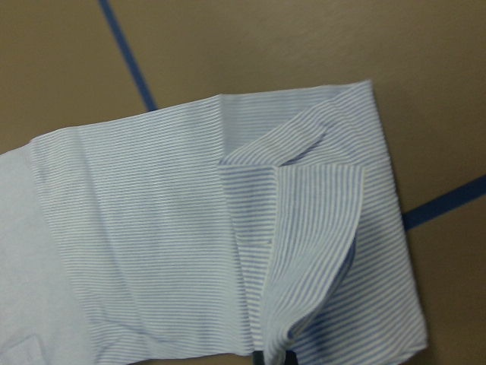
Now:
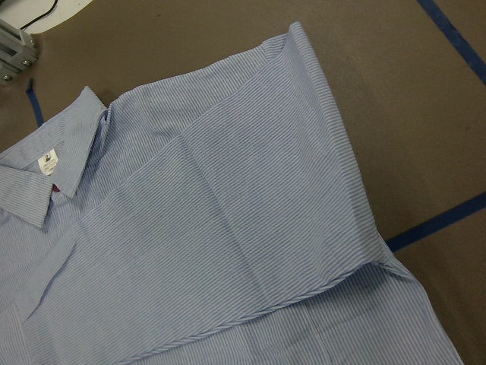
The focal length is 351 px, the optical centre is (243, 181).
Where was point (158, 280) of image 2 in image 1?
out of view
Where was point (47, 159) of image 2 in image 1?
out of view
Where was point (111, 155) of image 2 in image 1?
out of view
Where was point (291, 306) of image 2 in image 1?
out of view
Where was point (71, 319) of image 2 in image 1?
out of view
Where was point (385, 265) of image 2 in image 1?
out of view
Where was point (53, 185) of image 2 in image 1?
out of view
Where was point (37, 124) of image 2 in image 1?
out of view
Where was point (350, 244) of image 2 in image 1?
out of view
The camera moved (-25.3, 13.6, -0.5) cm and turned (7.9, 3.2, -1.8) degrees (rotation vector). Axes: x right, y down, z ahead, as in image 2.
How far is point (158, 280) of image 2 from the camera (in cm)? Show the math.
In image 1: out of view, so can't triangulate
Depth by eye ≈ 32.3 cm
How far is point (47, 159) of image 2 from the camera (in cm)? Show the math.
In image 1: out of view, so can't triangulate
Depth by eye ≈ 39.8 cm
